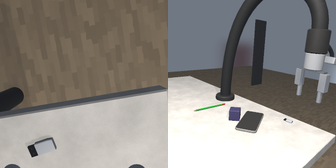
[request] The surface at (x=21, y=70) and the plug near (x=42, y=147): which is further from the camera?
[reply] surface at (x=21, y=70)
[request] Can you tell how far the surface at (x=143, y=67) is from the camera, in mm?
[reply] 920
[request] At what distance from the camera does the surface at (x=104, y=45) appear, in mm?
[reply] 912
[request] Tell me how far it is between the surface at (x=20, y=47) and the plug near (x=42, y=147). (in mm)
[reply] 789
